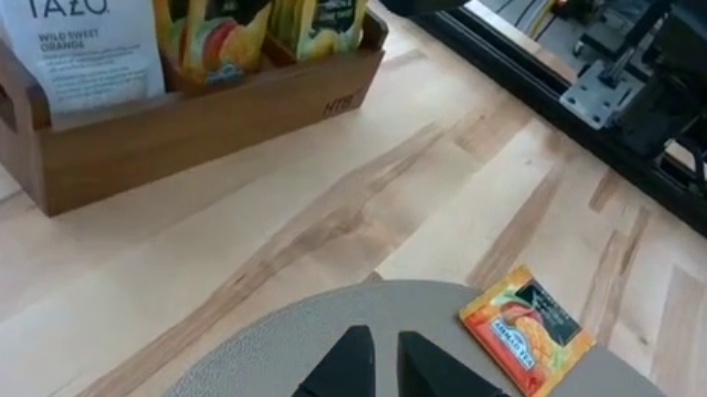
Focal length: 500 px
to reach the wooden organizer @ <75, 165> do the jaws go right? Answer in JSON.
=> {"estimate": false}
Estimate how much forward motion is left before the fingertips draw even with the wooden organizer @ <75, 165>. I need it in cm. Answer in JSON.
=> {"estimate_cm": 12.8}
